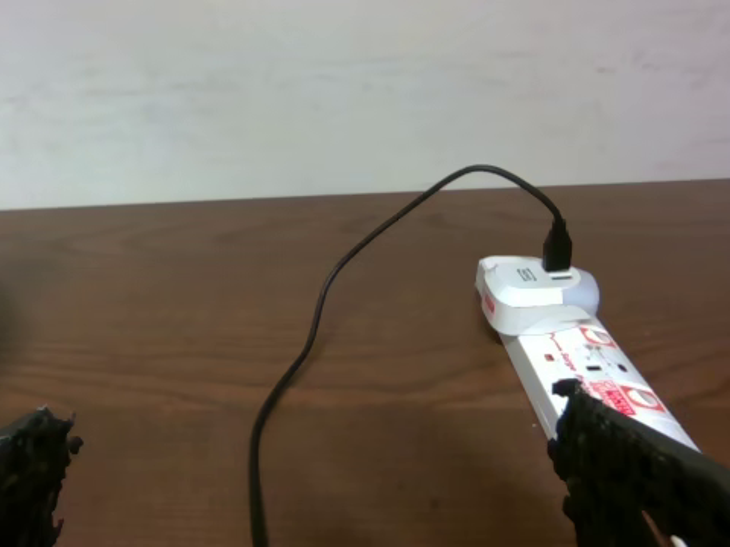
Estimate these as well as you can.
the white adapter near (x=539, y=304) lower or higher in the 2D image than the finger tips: higher
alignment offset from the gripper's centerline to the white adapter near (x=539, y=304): 15.6 cm to the right and 8.1 cm down
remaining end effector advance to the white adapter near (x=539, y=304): 21.0 cm
